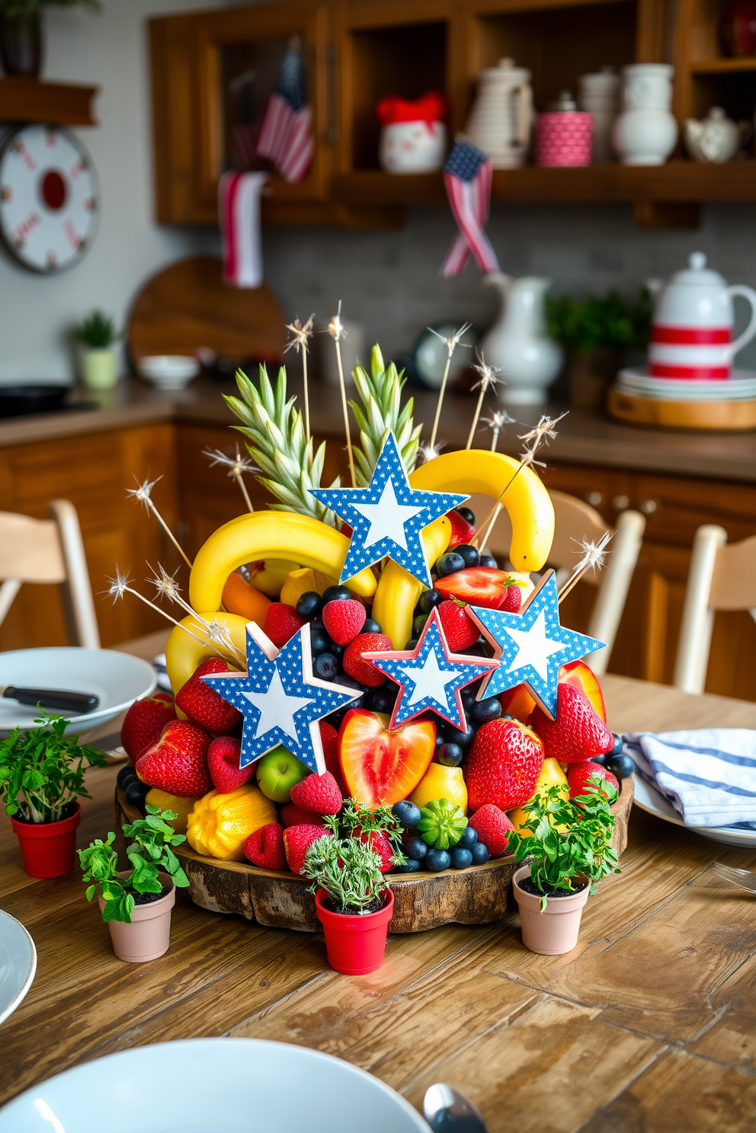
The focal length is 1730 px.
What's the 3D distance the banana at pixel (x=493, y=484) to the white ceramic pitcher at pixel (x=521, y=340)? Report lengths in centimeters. They're about 180.1 centimeters apart.
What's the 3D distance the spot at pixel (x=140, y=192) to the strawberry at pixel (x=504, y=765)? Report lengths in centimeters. They're about 273.1 centimeters apart.
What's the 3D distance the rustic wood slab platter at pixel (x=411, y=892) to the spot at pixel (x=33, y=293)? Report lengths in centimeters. They're about 249.1 centimeters apart.
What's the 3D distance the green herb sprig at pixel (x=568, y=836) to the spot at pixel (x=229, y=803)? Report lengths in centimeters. They're about 26.2 centimeters apart.
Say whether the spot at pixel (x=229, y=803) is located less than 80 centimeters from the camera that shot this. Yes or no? No
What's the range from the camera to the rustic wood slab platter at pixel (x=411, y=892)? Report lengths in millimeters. It's 1297 millimeters away.
